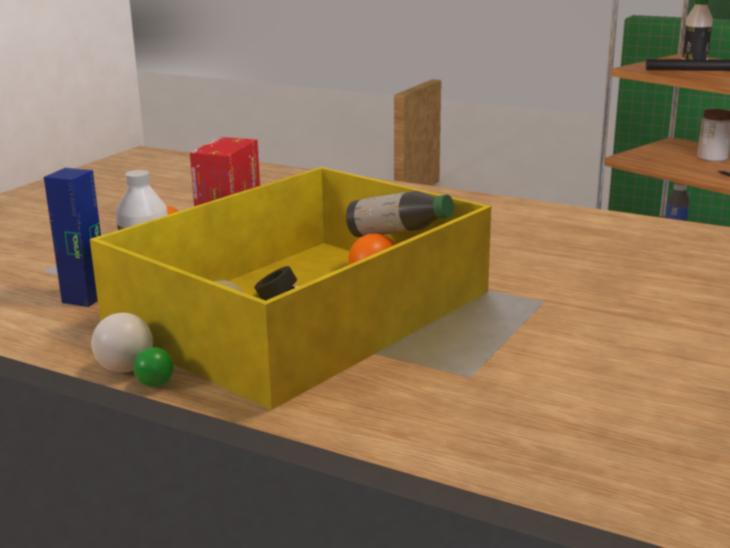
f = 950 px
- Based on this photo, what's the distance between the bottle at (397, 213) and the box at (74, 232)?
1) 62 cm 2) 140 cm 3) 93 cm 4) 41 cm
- 4
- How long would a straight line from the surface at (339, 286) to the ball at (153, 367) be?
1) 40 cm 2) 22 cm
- 2
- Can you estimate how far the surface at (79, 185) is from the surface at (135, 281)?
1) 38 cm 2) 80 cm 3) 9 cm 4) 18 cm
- 4
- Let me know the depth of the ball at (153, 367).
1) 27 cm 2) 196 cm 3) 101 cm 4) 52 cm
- 3
